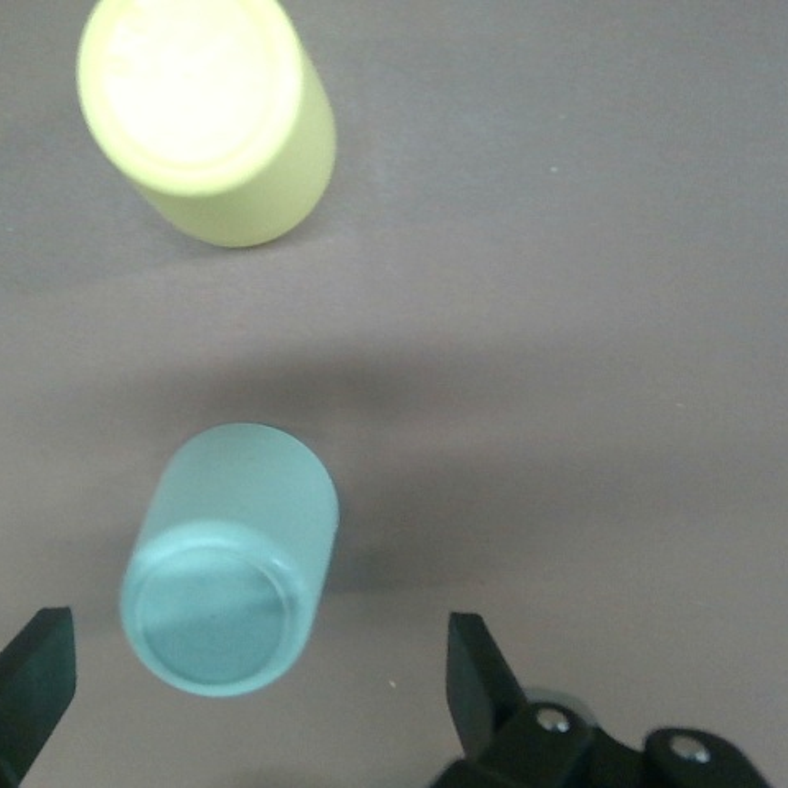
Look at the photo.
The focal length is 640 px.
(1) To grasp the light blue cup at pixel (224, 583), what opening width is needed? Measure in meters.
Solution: 0.058 m
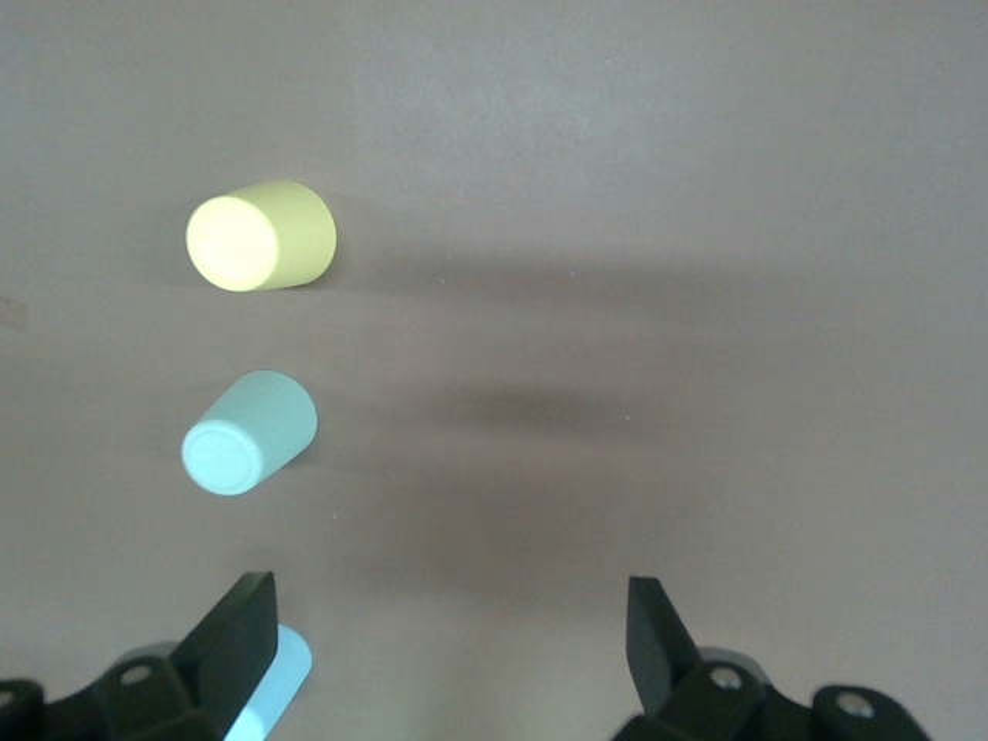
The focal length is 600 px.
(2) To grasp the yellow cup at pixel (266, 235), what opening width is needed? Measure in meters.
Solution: 0.065 m
